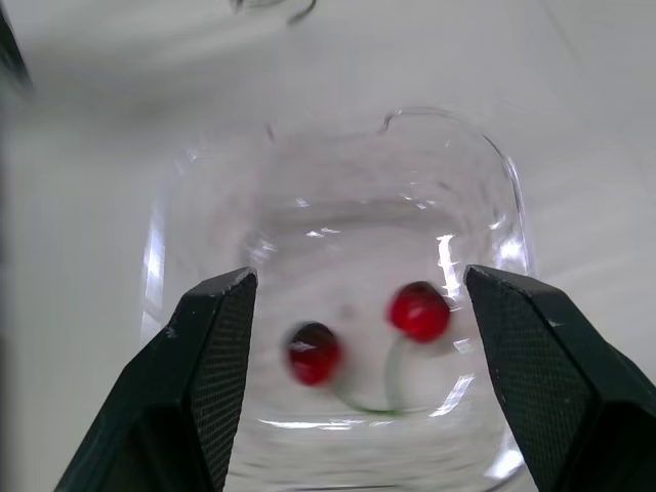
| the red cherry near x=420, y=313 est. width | 2.9 centimeters |
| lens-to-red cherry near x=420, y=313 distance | 19.4 centimeters |
